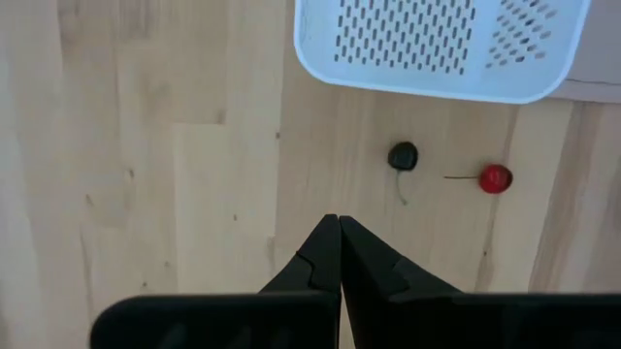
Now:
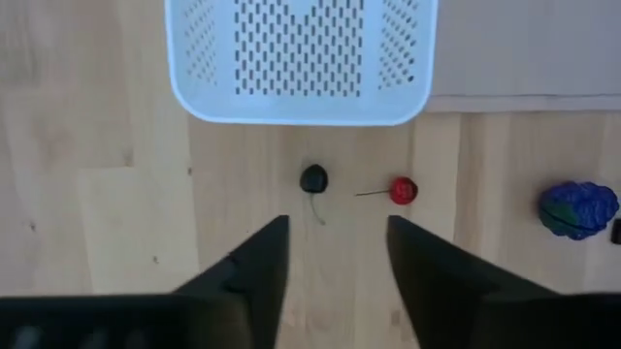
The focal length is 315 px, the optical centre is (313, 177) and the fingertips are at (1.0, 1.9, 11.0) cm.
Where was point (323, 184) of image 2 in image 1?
[413, 162]
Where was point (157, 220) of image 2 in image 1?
[241, 180]
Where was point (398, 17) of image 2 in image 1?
out of view
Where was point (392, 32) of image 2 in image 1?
[518, 4]
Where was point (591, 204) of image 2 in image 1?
out of view
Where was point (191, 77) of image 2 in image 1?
[306, 36]
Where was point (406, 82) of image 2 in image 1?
[531, 59]
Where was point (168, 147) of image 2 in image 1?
[260, 110]
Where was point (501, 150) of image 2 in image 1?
[615, 146]
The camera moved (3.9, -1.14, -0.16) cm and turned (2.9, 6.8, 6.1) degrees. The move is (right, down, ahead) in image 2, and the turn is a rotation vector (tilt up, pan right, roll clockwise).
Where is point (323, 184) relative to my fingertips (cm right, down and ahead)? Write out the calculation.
Same point in image 1: (413, 162)
Lens distortion: small
Without the rotation = (413, 162) rotated by (-2.9, -6.8, -6.1) degrees = (372, 170)
Parallax in x = 372 - 323 = 49 px
Pixels from centre = 372 - 313 = 59 px
Depth = (focal length * move right - pixels from centre * move ahead) / parallax = (315 * 3.9 - 59 * (-0.16)) / 49 = (1228.5 - (-9.44)) / 49 = 1237.94 / 49 = 25.3 cm
Right of the camera = (x - centre x) * depth / focal length = (323 - 313) * 25.3 / 315 = 0.8 cm
Down from the camera = (y - centre y) * depth / focal length = (184 - 177) * 25.3 / 315 = 0.6 cm
From the fingertips = (right, down, depth) - fingertips = (0.8, 0.6, 25.3) - (1.0, 1.9, 11.0) = (-0.2, -1.3, 14.3) cm
Would the fingertips close on that exact spot? no
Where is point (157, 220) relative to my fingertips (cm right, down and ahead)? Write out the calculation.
Same point in image 1: (241, 180)
Lens distortion: small
Without the rotation = (241, 180) rotated by (-2.9, -6.8, -6.1) degrees = (202, 206)
Parallax in x = 202 - 157 = 45 px
Pixels from centre = 202 - 313 = -111 px
Depth = (focal length * move right - pixels from centre * move ahead) / parallax = (315 * 3.9 - (-111) * (-0.16)) / 45 = (1228.5 - 17.76) / 45 = 1210.74 / 45 = 26.9 cm
Right of the camera = (x - centre x) * depth / focal length = (157 - 313) * 26.9 / 315 = -13.3 cm
Down from the camera = (y - centre y) * depth / focal length = (220 - 177) * 26.9 / 315 = 3.7 cm
From the fingertips = (right, down, depth) - fingertips = (-13.3, 3.7, 26.9) - (1.0, 1.9, 11.0) = (-14.3, 1.8, 15.9) cm
Would the fingertips close on that exact spot? no
